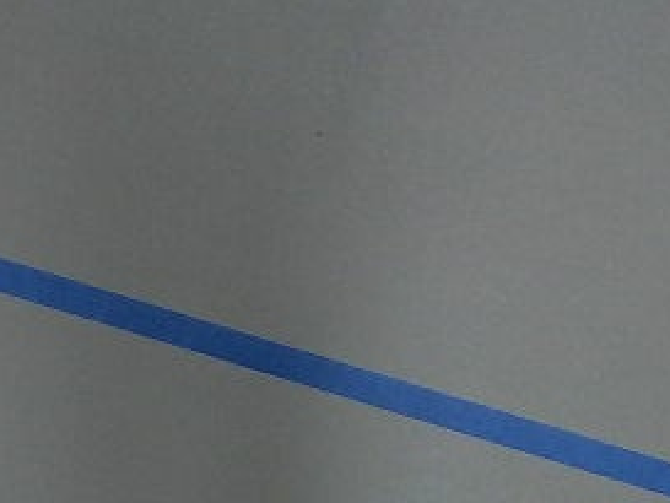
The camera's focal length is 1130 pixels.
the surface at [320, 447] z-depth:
34.1 cm
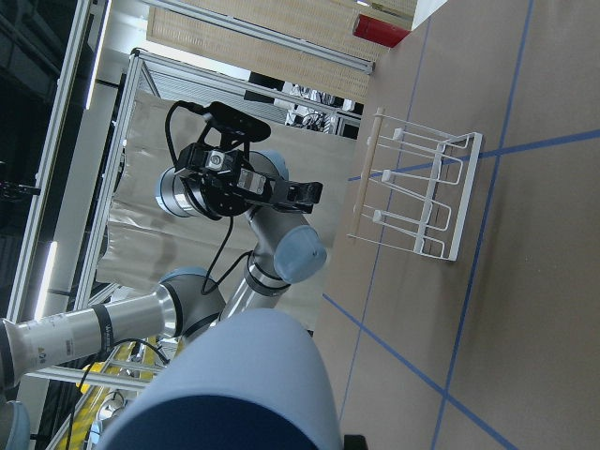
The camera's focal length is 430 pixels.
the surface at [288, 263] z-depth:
63.7 cm
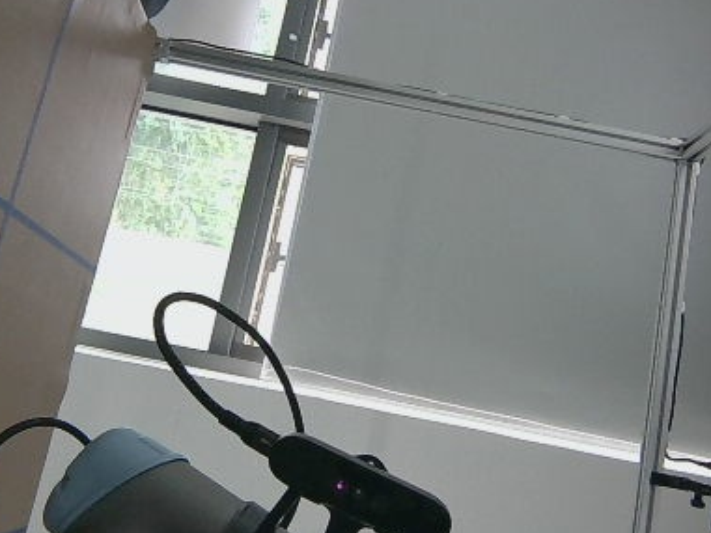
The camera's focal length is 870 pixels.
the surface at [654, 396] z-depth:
135.2 cm
